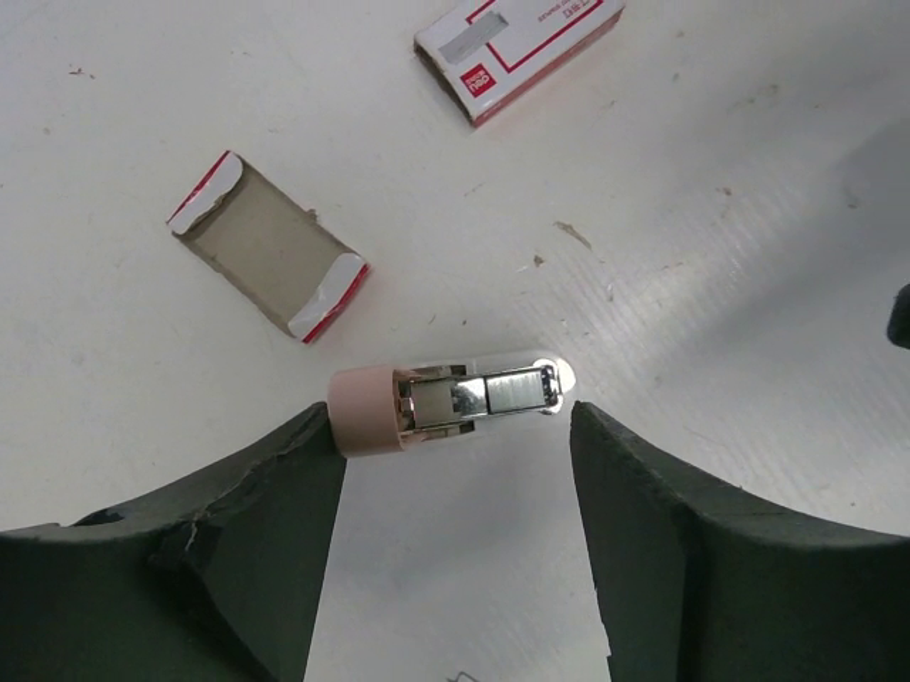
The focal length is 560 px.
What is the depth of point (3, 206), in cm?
23.0
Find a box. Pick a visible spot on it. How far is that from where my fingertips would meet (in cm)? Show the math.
Where the fingertips would meet: pixel (456, 414), depth: about 14.9 cm
Box: pixel (270, 247), depth: about 21.5 cm
Ahead = object depth - fingertip depth = 21.5 - 14.9 = 6.6 cm
Right of the fingertips: about -7.2 cm
Down from the fingertips: about -5.6 cm
Straight-line distance = sqrt(ahead^2 + right^2 + down^2) = sqrt(6.6^2 + (-7.2)^2 + (-5.6)^2) = 11.3 cm
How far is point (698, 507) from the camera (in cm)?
7.9
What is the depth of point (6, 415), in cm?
22.3
